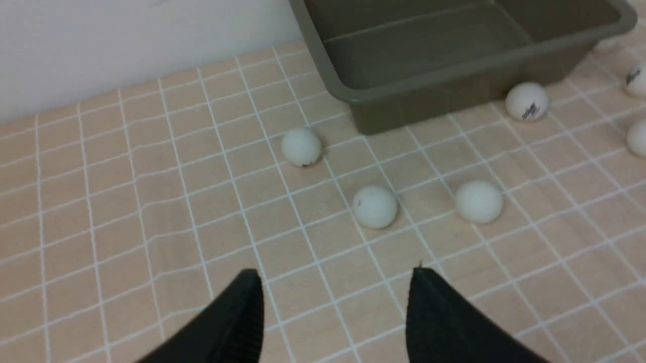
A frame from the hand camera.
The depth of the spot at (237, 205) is 0.45 m.
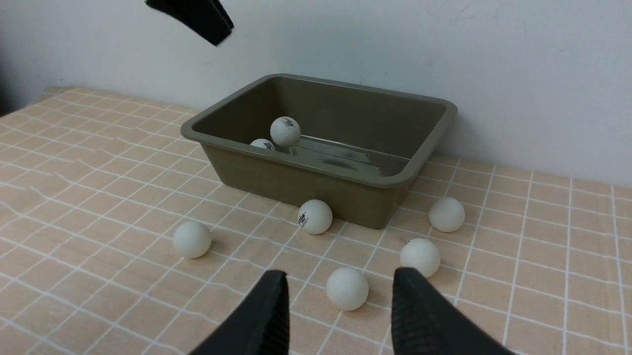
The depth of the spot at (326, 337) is 0.41 m.
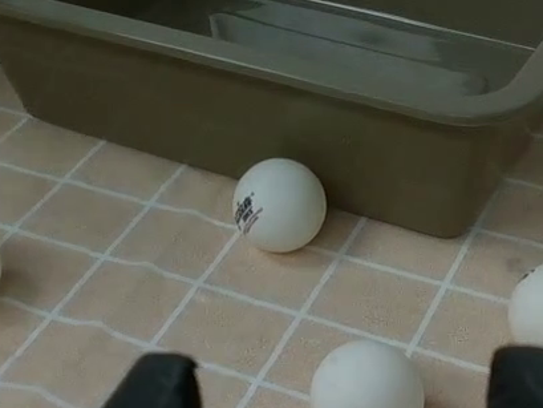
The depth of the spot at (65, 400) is 0.47 m.
